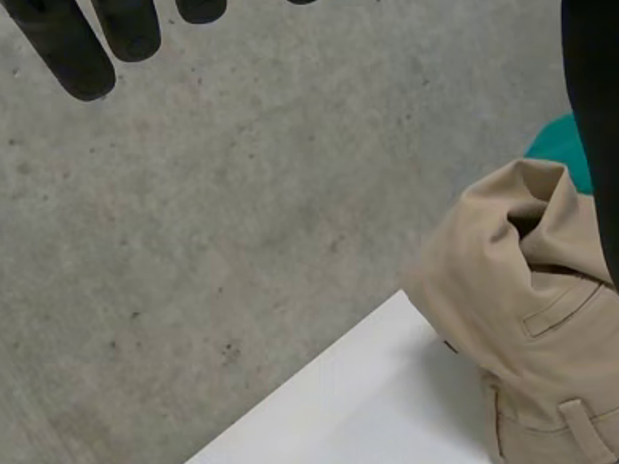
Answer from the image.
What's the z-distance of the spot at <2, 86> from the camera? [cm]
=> 62.7 cm.
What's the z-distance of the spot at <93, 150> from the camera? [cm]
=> 67.2 cm.
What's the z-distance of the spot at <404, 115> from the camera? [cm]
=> 95.3 cm.
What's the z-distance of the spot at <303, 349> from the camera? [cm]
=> 79.5 cm.
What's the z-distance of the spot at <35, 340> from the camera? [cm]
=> 61.7 cm.
